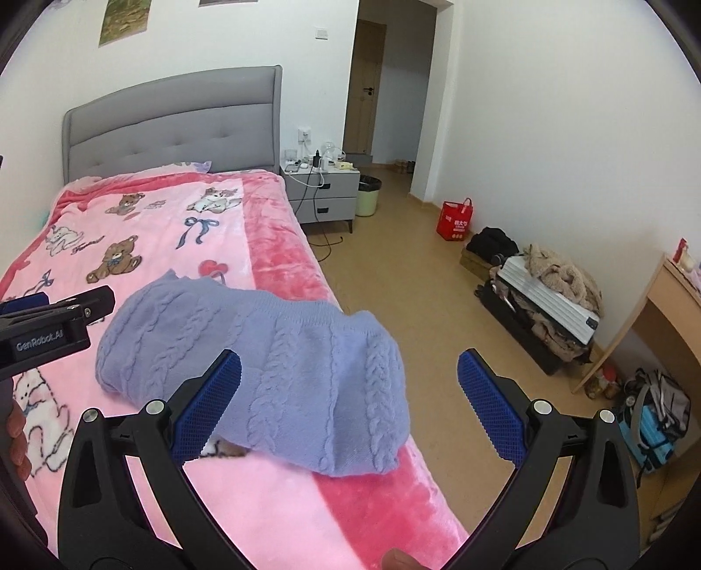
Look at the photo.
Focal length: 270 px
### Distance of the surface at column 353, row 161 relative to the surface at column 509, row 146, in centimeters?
~236.1 cm

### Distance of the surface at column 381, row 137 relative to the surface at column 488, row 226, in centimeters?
~233.9 cm

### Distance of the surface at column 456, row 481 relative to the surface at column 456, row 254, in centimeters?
~149.9 cm

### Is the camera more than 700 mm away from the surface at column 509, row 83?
yes

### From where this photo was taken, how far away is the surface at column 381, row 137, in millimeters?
~3428 mm

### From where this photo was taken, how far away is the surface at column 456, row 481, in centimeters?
~62.5 cm

